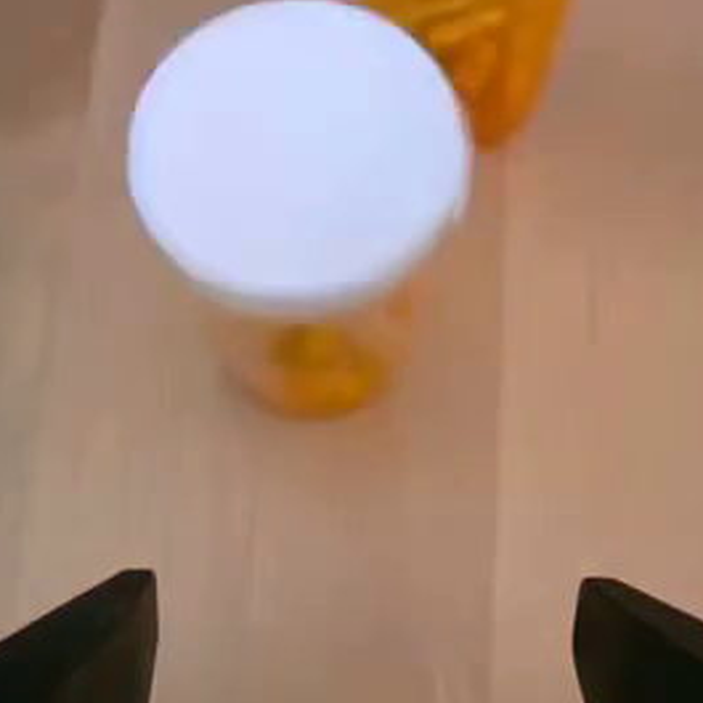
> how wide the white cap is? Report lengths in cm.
The white cap has a width of 4.6 cm.
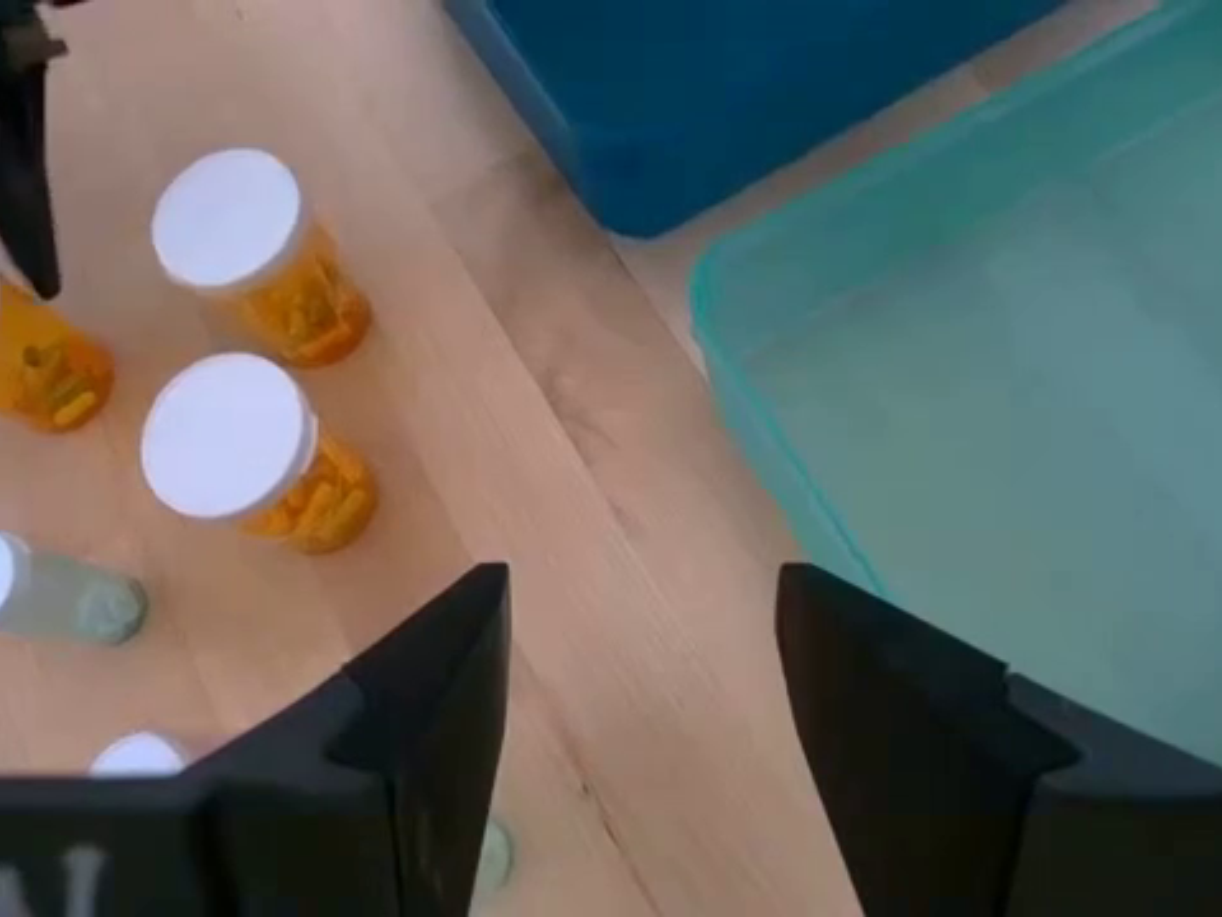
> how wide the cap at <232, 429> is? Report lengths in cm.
The cap at <232, 429> has a width of 4.3 cm.
